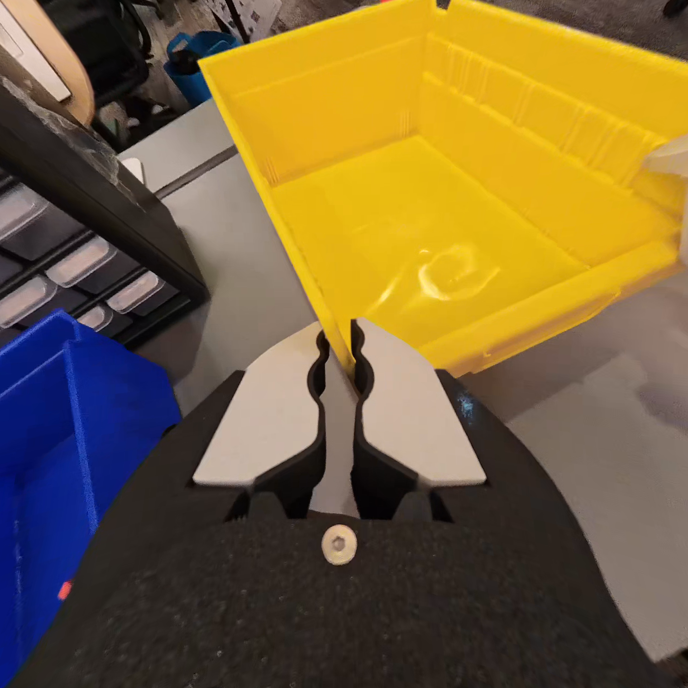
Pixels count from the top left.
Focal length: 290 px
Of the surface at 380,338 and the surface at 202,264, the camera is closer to the surface at 380,338.
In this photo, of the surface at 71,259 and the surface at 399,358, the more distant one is the surface at 71,259.
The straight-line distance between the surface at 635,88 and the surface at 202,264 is 369 millimetres.
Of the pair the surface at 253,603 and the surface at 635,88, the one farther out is the surface at 635,88.
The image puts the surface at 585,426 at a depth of 187 millimetres.
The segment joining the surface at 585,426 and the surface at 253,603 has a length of 223 millimetres.
